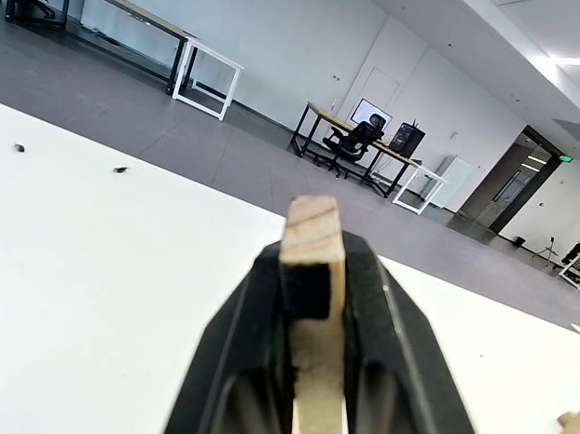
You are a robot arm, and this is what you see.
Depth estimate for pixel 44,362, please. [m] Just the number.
0.173

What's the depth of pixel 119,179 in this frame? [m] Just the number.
0.383

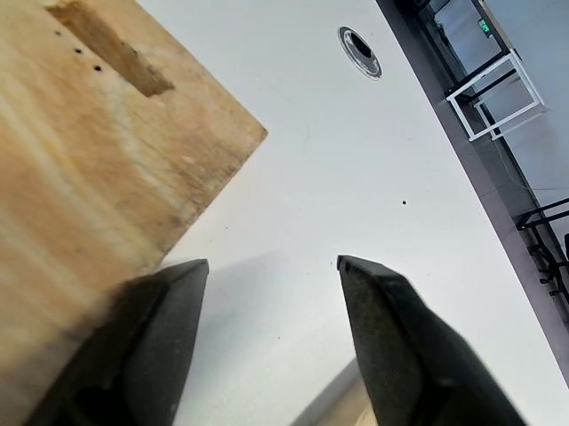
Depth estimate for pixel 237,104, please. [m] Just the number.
0.117

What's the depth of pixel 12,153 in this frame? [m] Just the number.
0.071

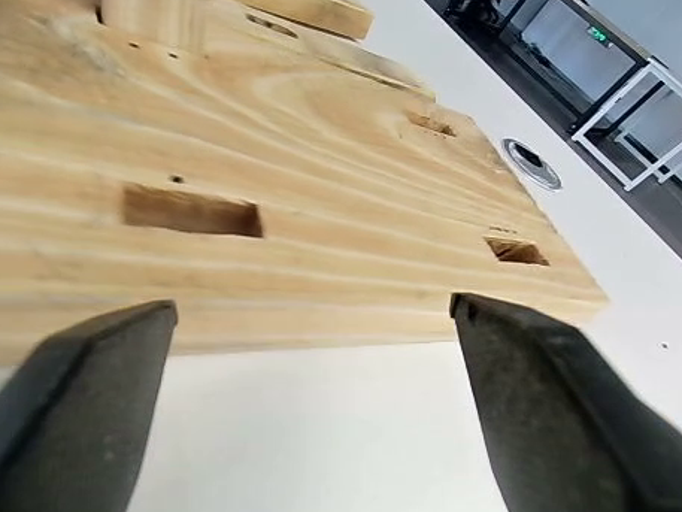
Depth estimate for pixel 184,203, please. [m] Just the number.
0.127

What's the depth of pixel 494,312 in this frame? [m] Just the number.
0.084

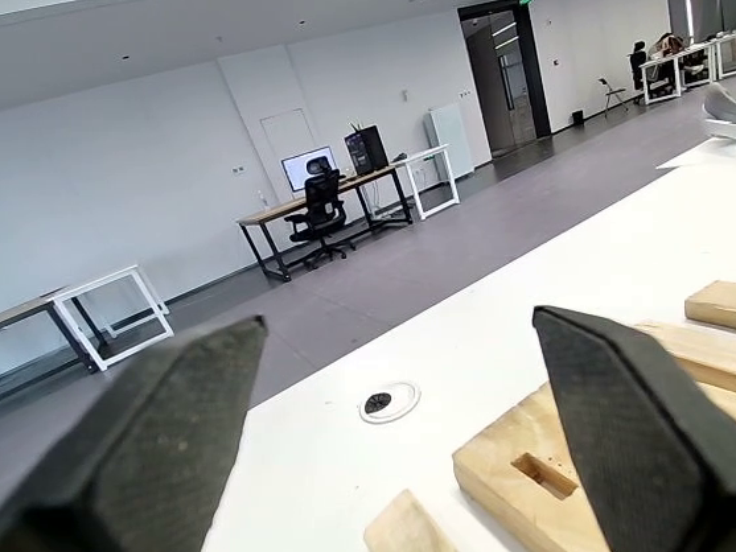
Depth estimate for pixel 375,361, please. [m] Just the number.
0.471

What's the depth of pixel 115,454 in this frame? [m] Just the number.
0.051

